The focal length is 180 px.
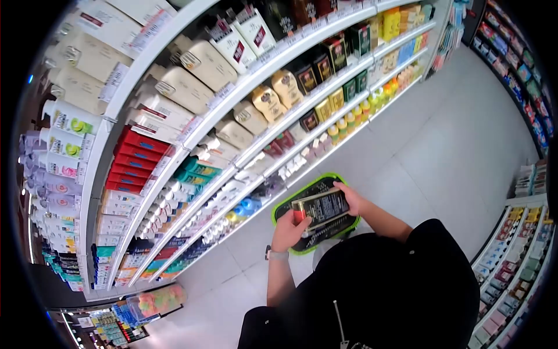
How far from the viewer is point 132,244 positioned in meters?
0.695

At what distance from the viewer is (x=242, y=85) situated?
0.477 meters

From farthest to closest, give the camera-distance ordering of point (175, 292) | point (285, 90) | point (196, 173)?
point (175, 292)
point (196, 173)
point (285, 90)

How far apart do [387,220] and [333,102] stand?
2.366 ft

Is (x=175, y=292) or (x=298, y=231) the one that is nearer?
(x=298, y=231)

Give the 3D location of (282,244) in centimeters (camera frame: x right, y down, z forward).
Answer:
(-1.3, 17.3, 44.5)

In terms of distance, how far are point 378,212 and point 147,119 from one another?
70.0 cm

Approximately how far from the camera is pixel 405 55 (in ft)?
2.730

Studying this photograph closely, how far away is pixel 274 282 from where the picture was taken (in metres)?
0.433

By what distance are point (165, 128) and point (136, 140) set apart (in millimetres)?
100

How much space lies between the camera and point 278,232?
1.535 feet

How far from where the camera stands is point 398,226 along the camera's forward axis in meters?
0.401

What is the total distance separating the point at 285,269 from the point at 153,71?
630 millimetres

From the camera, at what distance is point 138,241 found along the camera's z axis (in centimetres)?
75.2

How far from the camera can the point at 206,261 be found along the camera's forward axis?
154.5 centimetres

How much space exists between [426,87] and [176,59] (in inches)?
70.37

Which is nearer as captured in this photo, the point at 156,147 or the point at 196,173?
the point at 156,147

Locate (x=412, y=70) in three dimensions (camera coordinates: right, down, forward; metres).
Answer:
(1.028, -0.879, 1.000)

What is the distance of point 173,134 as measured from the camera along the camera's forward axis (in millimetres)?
463

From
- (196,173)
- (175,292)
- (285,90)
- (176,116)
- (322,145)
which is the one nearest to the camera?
(176,116)

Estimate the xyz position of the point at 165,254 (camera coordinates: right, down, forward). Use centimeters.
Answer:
(-99.2, 62.2, 110.1)

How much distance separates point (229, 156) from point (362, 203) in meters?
0.561
